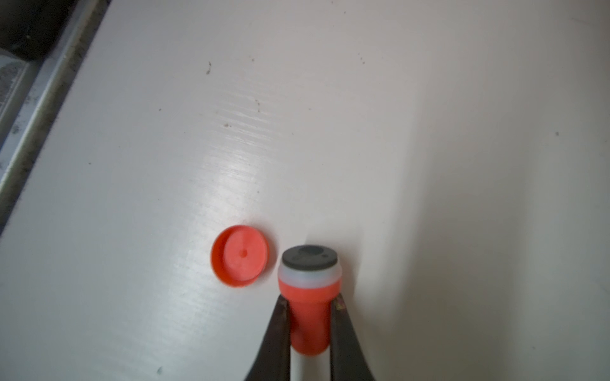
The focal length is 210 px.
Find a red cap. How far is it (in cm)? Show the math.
Position in the image: (240, 248)
Edges: (211, 256), (268, 256)
Size in the image = 268 - 211 = 57 px
Actual size: about 2.6 cm
Distance = focal length * actual size / size in the image = 210 * 2.6 / 57 = 9.6 cm
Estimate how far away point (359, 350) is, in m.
0.067
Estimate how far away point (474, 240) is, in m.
0.103
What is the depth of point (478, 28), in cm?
11.7
